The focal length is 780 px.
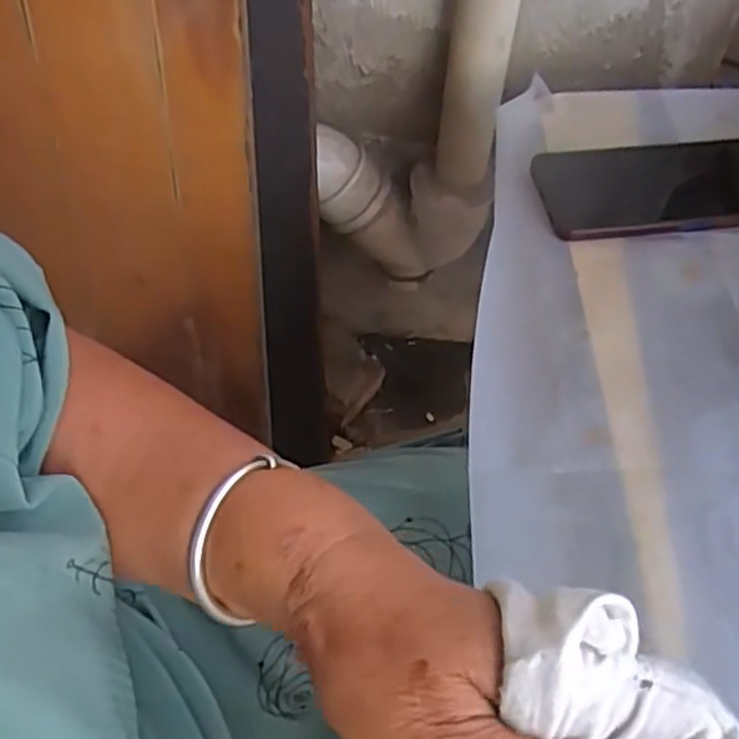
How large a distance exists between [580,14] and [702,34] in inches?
4.09

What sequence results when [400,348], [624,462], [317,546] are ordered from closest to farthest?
[317,546] < [624,462] < [400,348]

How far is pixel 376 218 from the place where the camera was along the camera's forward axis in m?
0.738

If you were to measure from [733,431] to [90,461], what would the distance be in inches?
11.99

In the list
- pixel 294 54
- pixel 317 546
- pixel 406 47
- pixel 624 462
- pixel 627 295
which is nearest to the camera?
pixel 317 546

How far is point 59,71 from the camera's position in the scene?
61.1cm

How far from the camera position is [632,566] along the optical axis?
1.154 feet

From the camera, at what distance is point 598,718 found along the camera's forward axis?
0.205 meters

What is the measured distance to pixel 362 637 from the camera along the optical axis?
0.218m

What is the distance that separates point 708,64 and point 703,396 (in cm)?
38.1

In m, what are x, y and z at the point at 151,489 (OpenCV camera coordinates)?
(-0.075, 0.041, 0.273)

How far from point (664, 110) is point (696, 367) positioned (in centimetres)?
23.9

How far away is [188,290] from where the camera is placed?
715 millimetres

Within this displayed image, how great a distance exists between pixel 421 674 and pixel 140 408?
0.152 m

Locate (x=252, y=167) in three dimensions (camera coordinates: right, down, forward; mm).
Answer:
(-97, -167, 642)

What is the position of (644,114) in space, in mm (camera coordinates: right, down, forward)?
(201, -187, 554)

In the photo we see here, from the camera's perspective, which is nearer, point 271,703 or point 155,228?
point 271,703

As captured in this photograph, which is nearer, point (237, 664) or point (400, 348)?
point (237, 664)

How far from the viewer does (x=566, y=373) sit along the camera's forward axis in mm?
420

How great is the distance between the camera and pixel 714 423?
1.288 feet

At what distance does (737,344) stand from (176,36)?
44.9cm

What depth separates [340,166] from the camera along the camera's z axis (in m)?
0.697
